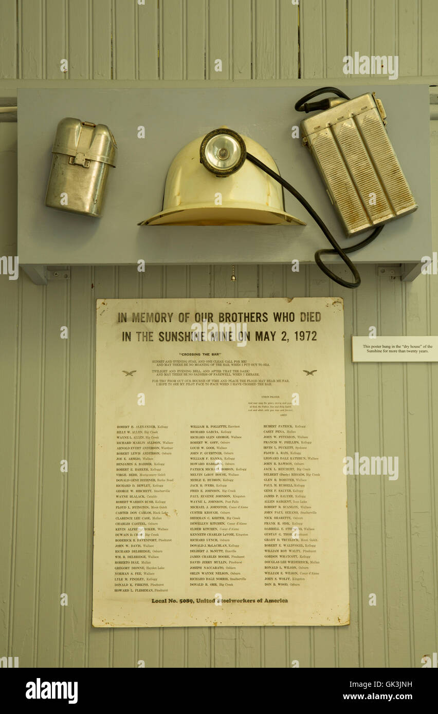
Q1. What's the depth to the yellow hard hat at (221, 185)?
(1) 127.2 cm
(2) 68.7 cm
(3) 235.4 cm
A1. 1

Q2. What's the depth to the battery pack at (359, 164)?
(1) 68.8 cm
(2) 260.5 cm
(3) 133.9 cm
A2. 3

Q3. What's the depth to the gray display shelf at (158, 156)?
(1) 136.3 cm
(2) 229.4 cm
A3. 1

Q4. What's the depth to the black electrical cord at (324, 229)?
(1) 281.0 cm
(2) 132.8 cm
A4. 2

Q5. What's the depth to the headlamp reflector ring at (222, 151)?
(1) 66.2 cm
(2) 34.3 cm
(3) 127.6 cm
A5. 3

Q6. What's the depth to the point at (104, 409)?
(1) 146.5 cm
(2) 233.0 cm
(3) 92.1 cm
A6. 1

